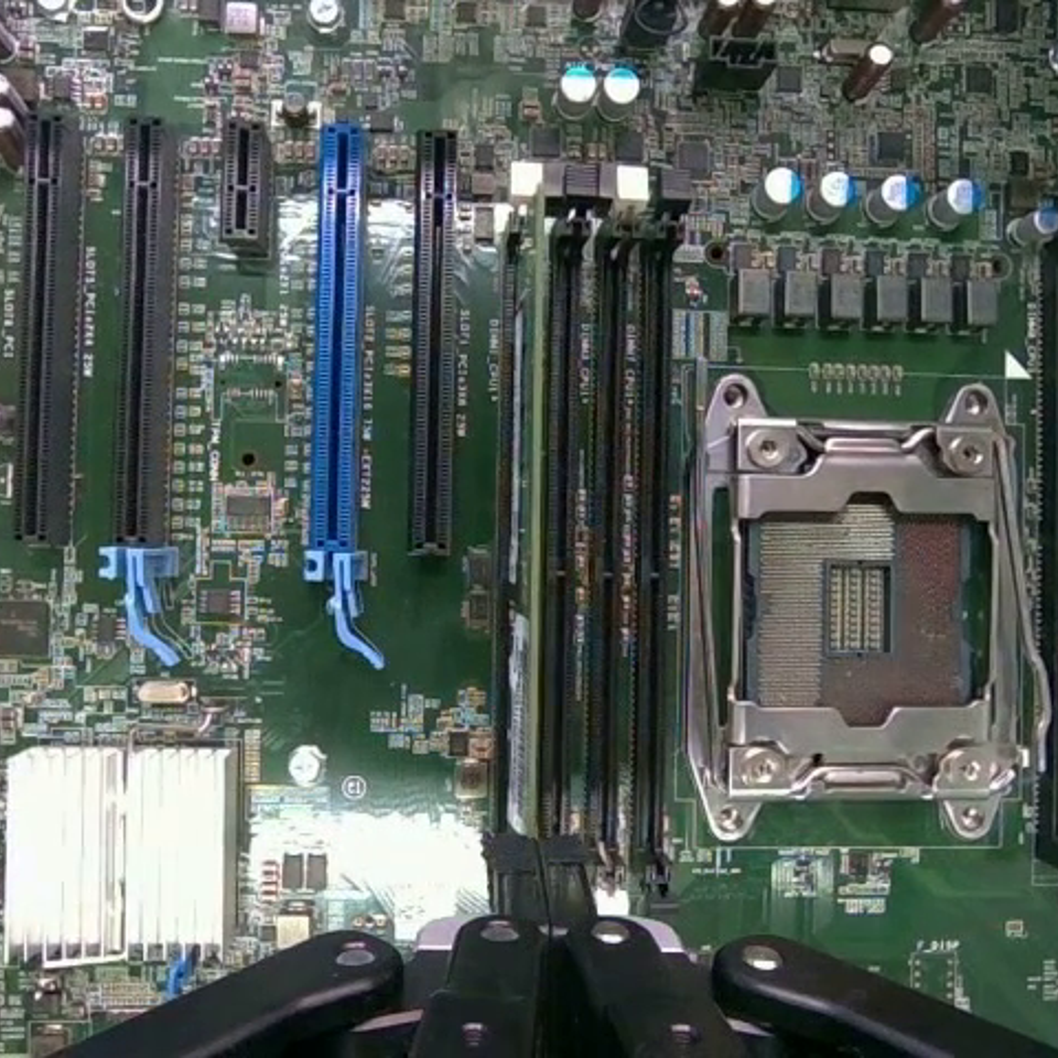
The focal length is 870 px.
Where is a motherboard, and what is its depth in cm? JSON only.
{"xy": [371, 435], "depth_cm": 19.1}
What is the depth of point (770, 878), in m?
0.19
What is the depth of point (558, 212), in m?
0.18
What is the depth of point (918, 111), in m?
0.20
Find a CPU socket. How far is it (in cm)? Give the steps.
Pixel: (860, 638)
Opposite edges: (863, 799), (876, 422)
Size in the image = sqrt((876 - 863)^2 + (799 - 422)^2) = 377 px
Real size ≈ 8.4 cm
Distance from the camera = focal length * real size / size in the image = 870 * 8.4 / 377 = 19.4 cm
